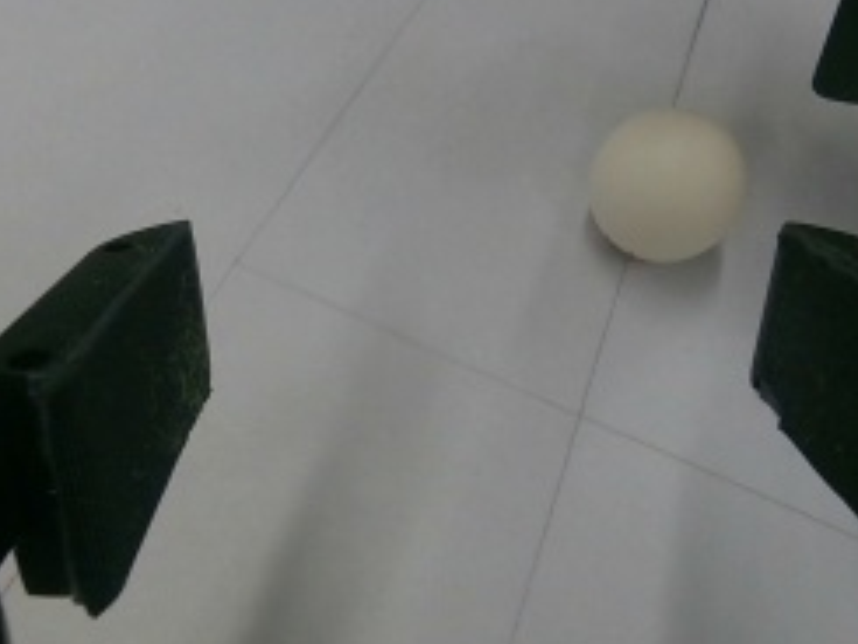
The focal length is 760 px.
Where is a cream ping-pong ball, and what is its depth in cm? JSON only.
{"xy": [667, 162], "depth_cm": 18.7}
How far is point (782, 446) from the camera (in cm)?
18.8
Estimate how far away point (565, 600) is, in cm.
15.6
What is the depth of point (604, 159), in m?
0.198
